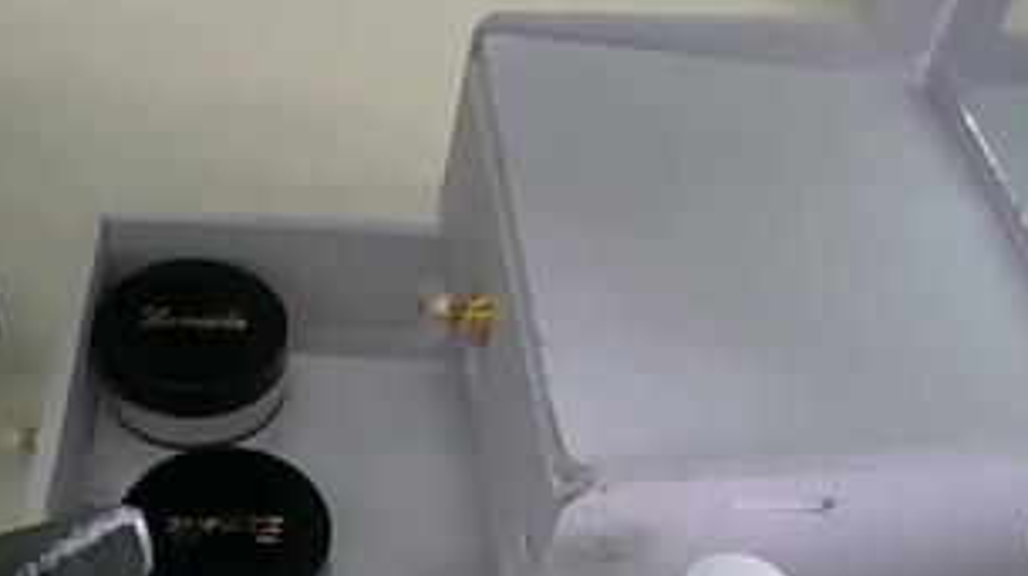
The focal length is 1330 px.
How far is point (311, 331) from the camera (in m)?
0.40
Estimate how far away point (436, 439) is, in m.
0.39
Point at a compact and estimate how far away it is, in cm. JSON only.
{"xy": [190, 335], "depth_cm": 36.2}
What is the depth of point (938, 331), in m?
0.30
